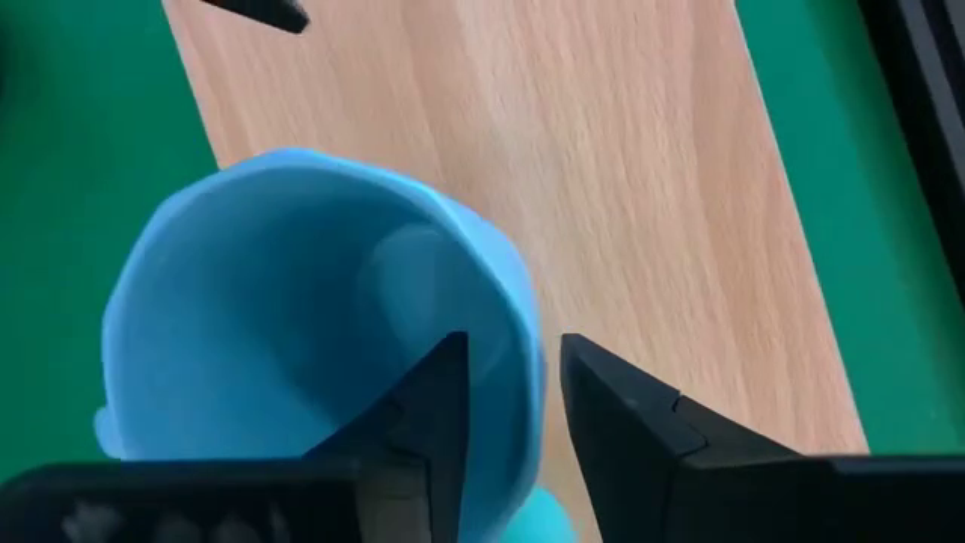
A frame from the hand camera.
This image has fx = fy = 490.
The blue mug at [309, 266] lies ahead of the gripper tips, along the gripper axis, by 3.7 cm.
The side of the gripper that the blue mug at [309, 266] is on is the left.
